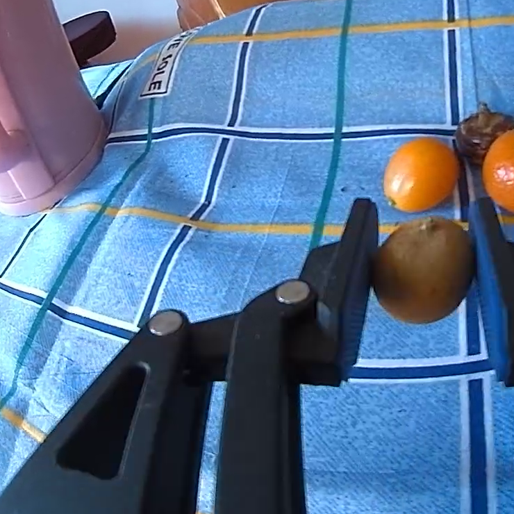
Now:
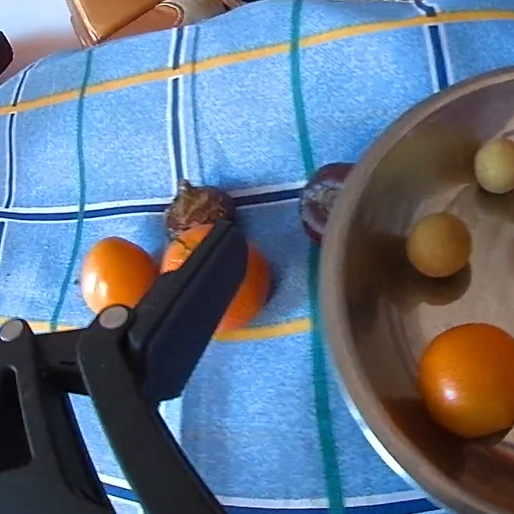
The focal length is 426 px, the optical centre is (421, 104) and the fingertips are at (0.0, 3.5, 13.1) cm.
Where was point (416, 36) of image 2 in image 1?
out of view
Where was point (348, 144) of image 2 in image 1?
out of view
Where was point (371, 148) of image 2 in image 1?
out of view
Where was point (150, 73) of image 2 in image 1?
[425, 22]
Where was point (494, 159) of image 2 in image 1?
out of view
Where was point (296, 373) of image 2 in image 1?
out of view
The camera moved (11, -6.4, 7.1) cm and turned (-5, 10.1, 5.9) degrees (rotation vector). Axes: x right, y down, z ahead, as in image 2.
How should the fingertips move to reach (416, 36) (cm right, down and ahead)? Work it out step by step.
In image 1: out of view, so can't triangulate
Estimated depth: about 22.9 cm
Right of the camera = (x - centre x) * depth / focal length = (416 - 421) * 22.9 / 426 = -0.3 cm
Down from the camera = (y - centre y) * depth / focal length = (36 - 104) * 22.9 / 426 = -3.7 cm
Offset = (right, down, depth) - fingertips = (-0.3, -3.7, 22.9) - (0.0, 3.5, 13.1) = (-0.3, -7.2, 9.8) cm
Is that point where the fingertips would close? no
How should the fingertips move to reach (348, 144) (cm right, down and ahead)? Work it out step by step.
In image 1: out of view, so can't triangulate
Estimated depth: about 22.5 cm
Right of the camera = (x - centre x) * depth / focal length = (348 - 421) * 22.5 / 426 = -3.9 cm
Down from the camera = (y - centre y) * depth / focal length = (144 - 104) * 22.5 / 426 = 2.1 cm
Offset = (right, down, depth) - fingertips = (-3.9, 2.1, 22.5) - (0.0, 3.5, 13.1) = (-3.9, -1.4, 9.4) cm
Is that point where the fingertips would close? no
